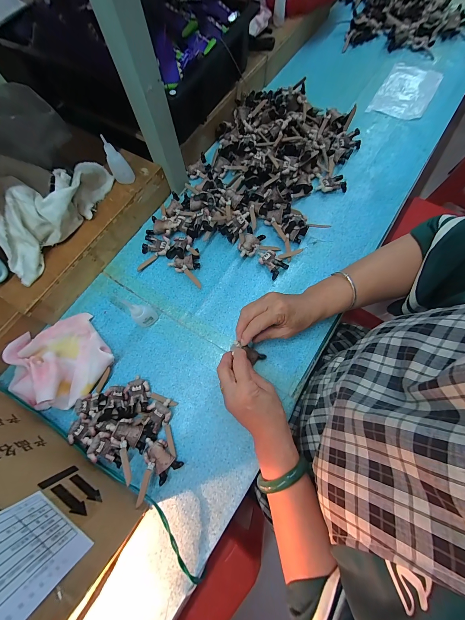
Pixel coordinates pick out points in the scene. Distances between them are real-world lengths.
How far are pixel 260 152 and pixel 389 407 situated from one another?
19.75 inches

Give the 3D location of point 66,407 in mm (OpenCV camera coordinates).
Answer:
(-256, 151, 369)

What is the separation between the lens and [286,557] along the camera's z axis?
0.907 ft

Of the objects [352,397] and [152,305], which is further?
[152,305]

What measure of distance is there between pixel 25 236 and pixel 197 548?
517 mm

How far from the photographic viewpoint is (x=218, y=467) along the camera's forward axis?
0.35m

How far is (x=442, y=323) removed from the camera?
0.778 ft

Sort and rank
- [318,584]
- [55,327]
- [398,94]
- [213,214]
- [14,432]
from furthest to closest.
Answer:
1. [398,94]
2. [213,214]
3. [55,327]
4. [14,432]
5. [318,584]

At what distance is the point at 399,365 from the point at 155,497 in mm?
363

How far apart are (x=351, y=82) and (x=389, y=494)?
956mm

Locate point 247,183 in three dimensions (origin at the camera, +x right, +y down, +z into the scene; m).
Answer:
(0.031, -0.257, 0.496)

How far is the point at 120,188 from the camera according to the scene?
0.45 meters

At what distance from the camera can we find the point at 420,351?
232mm

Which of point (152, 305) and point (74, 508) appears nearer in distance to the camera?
point (74, 508)

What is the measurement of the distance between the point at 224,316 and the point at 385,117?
610mm

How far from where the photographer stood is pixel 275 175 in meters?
0.49

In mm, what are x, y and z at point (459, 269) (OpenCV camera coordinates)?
(279, -50, 298)

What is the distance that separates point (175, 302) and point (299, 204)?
0.32 meters

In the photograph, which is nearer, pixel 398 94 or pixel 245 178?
pixel 245 178

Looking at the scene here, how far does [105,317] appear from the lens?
0.43 metres

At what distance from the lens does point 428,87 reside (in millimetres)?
607

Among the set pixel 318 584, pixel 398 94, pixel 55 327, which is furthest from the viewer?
pixel 398 94

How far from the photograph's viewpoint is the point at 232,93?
52.6 centimetres
